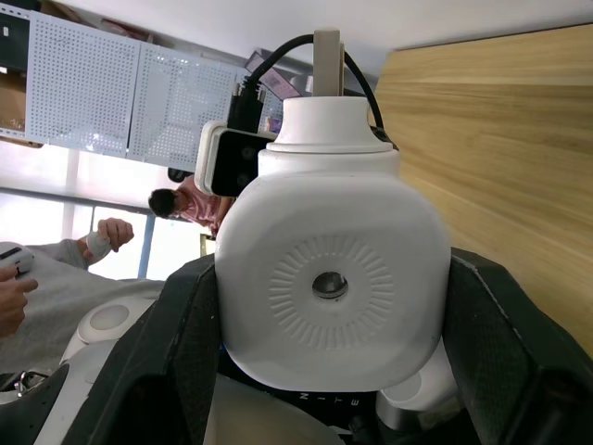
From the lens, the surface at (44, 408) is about 9 inches away.
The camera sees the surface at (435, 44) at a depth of 21 inches.
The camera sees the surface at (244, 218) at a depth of 3 inches.
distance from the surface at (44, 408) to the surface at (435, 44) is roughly 25 inches
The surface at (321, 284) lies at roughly 4 inches from the camera.
